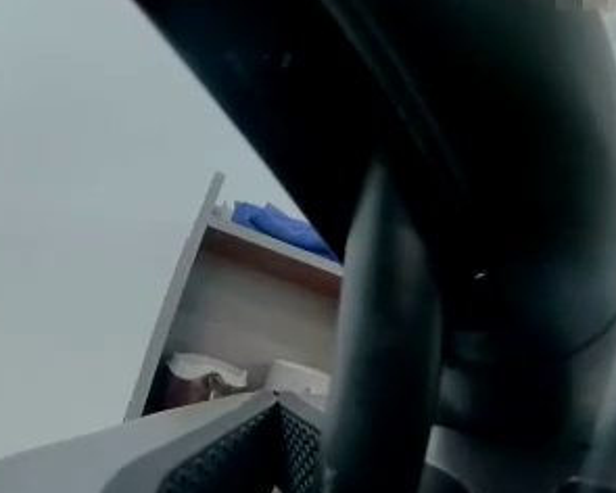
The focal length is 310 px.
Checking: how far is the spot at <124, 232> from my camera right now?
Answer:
402 millimeters
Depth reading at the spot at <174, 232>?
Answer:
429 millimeters
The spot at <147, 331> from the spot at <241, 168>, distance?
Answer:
286 millimeters
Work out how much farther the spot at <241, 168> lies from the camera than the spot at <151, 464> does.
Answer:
432 millimeters
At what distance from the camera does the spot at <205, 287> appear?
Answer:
392 millimeters
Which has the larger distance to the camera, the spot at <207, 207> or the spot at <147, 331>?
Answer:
the spot at <147, 331>
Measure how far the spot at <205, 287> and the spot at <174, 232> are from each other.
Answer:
102 millimeters
